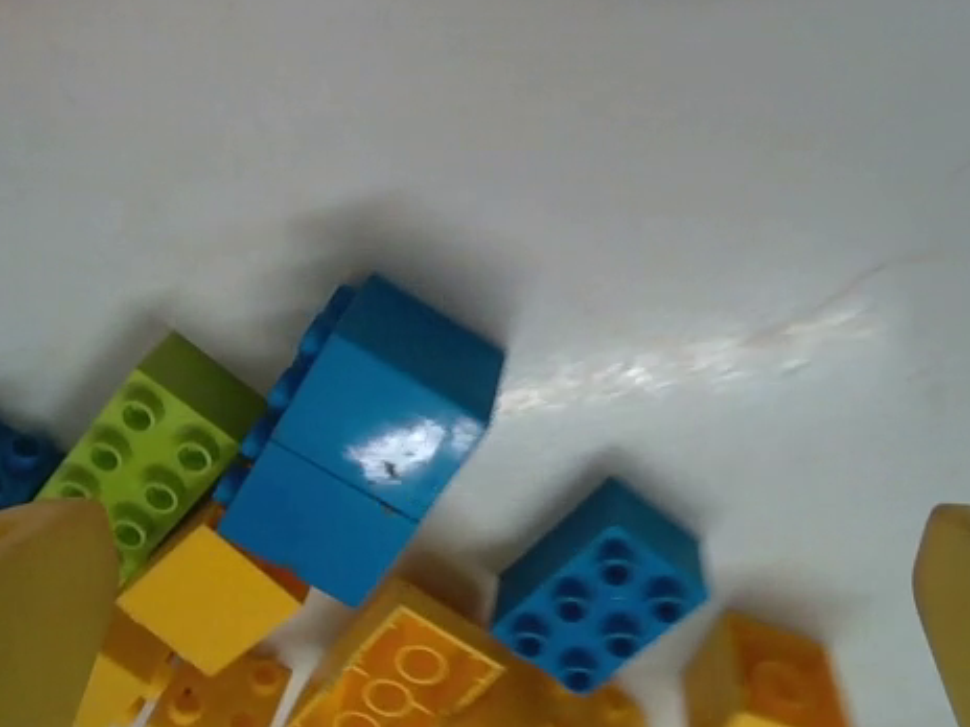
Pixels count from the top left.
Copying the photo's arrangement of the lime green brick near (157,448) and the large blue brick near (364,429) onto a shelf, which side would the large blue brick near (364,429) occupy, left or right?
right

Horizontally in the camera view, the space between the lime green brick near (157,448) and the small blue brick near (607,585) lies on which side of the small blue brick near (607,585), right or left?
left

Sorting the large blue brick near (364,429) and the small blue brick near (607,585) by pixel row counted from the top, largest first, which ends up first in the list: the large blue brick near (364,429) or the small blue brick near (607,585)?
the small blue brick

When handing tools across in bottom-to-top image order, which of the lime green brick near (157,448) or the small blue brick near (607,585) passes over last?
the lime green brick

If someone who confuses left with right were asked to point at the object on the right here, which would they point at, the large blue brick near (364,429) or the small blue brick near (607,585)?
the large blue brick

